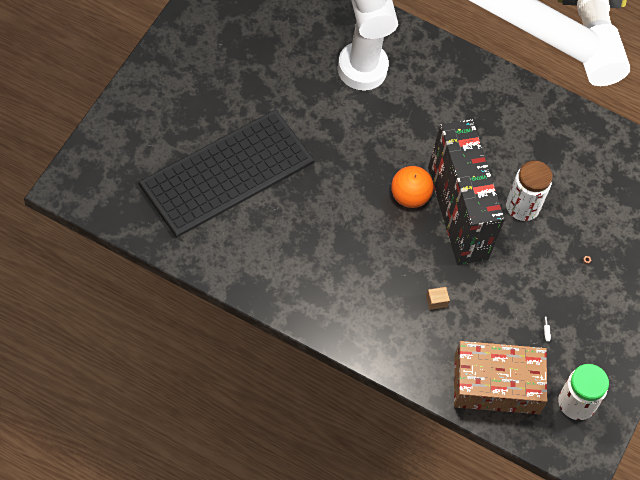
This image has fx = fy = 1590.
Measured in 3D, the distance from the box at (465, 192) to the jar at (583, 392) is 0.40 meters.
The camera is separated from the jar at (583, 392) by 2.68 meters.
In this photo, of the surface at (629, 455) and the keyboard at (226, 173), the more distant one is the surface at (629, 455).
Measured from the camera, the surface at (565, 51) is 2.71 meters away.
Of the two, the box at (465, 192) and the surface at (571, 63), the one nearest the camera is the box at (465, 192).
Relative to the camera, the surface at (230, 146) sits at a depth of 2.94 meters.
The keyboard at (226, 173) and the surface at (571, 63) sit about 1.28 meters from each other.
